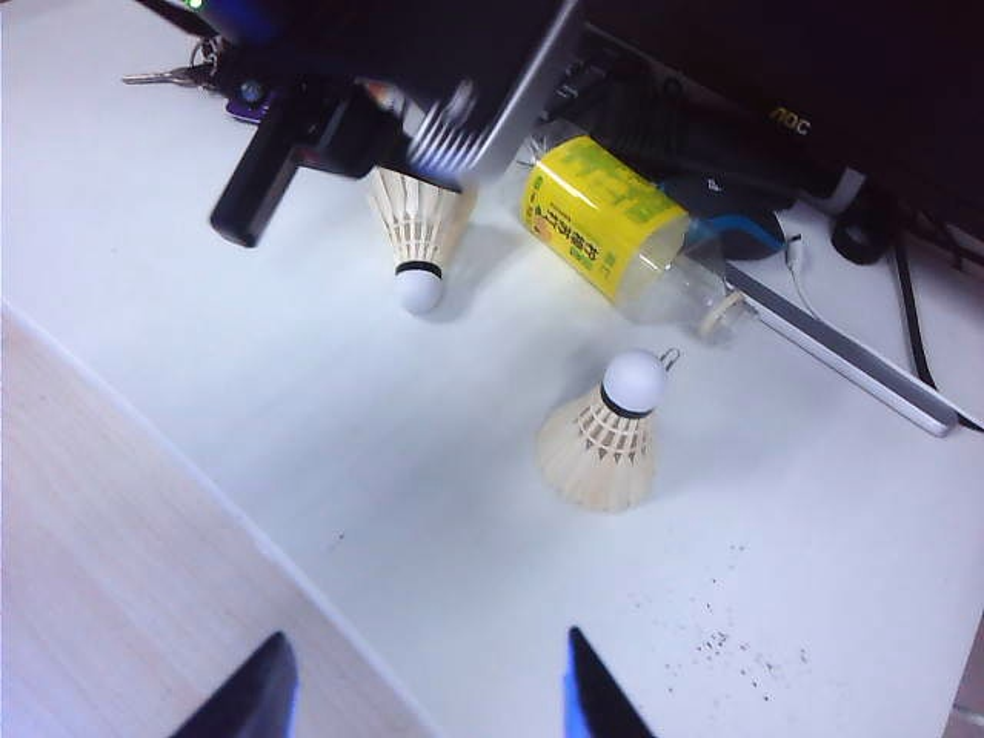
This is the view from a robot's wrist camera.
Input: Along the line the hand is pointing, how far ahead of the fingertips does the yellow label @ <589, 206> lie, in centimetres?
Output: 32.5 centimetres
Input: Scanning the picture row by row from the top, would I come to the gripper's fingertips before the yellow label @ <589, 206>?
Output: no
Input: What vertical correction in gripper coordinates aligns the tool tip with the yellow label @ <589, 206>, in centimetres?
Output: 4.9 centimetres down
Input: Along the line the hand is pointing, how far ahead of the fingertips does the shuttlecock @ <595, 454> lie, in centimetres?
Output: 19.7 centimetres
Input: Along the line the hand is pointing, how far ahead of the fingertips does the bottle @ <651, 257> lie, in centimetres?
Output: 30.8 centimetres
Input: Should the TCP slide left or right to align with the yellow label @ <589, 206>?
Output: right
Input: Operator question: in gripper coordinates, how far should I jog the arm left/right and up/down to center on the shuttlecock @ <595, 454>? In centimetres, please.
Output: 4.9 centimetres to the right, then 12.5 centimetres down
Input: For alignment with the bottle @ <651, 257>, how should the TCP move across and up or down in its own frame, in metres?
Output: 0.087 metres to the right, then 0.072 metres down
